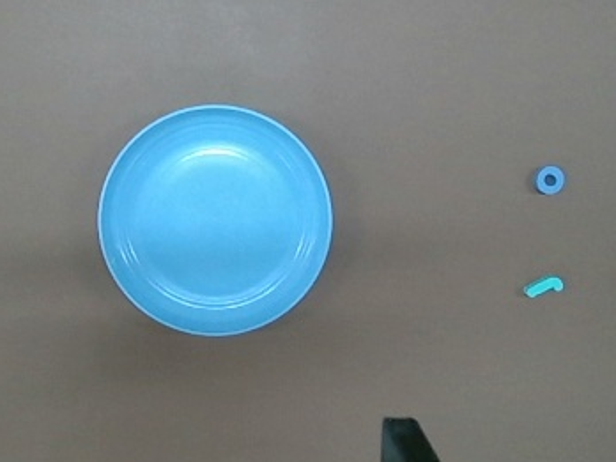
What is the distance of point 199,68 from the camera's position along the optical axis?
57.5 centimetres

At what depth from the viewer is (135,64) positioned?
566 mm

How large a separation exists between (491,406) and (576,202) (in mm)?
202

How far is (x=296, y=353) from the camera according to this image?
0.63 m

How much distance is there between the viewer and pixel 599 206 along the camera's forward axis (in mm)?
651

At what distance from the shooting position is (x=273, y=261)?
1.990 feet

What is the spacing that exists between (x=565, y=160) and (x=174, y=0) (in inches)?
14.69

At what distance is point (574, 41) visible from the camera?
0.62 m

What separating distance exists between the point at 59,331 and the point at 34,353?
0.03 metres

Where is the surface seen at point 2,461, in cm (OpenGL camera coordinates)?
(-27.8, -21.0, -61.2)

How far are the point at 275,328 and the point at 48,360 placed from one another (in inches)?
8.08

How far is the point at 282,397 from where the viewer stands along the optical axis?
63.9 centimetres

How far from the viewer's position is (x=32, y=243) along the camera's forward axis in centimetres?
58.1

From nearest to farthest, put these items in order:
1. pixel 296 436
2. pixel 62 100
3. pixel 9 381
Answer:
pixel 62 100
pixel 9 381
pixel 296 436

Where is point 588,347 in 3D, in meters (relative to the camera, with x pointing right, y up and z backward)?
(0.255, -0.106, -0.674)

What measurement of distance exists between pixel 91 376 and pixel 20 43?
0.30m

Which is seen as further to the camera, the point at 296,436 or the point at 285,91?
the point at 296,436

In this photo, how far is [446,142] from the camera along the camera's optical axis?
0.62 m

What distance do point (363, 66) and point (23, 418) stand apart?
437 millimetres

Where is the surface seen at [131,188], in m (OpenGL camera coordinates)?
(-0.151, 0.036, -0.573)

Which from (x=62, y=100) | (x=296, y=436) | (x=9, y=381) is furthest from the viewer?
(x=296, y=436)

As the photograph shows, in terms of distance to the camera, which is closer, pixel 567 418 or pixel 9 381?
pixel 9 381

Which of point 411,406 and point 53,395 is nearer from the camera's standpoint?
point 53,395
